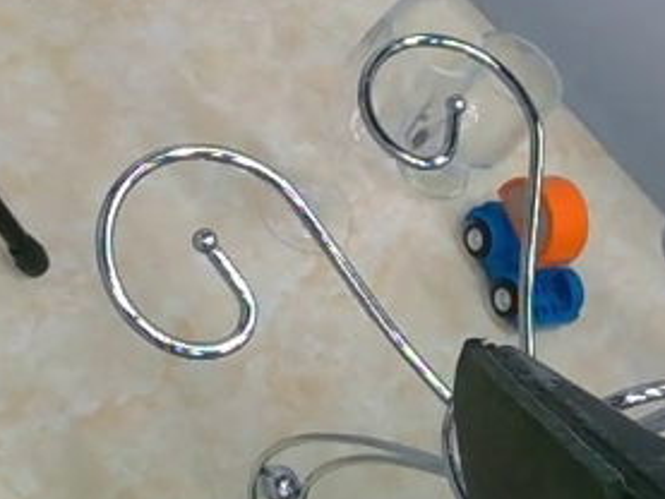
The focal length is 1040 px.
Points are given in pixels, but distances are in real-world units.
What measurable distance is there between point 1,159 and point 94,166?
0.060 metres

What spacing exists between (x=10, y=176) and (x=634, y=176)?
0.575 metres

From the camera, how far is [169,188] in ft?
2.198

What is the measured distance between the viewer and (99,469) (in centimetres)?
54.9

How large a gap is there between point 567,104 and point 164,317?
1.654 ft

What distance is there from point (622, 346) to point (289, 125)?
0.937ft

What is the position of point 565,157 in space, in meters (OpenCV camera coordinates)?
(0.182, -0.074, 0.858)

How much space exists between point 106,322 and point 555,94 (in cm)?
46.8

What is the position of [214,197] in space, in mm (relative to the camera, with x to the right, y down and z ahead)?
(-80, -34, 681)

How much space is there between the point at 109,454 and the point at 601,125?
589mm

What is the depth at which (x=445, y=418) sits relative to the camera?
65.7 cm

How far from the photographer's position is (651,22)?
0.898m

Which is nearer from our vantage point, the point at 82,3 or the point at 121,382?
the point at 121,382

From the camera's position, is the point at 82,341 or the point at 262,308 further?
the point at 262,308

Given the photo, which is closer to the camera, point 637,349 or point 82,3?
point 82,3

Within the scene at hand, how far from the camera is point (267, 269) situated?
67.0 cm

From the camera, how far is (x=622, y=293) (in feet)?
2.626

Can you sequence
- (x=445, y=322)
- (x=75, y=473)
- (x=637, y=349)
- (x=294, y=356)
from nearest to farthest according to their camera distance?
(x=75, y=473) → (x=294, y=356) → (x=445, y=322) → (x=637, y=349)

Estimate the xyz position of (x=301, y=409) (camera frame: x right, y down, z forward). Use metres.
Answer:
(-0.021, 0.096, 0.626)

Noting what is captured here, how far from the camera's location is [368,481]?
0.620 metres

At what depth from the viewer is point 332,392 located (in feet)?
2.104

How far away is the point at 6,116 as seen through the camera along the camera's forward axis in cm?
64.2

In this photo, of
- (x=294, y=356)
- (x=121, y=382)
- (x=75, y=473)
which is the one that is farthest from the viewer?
(x=294, y=356)
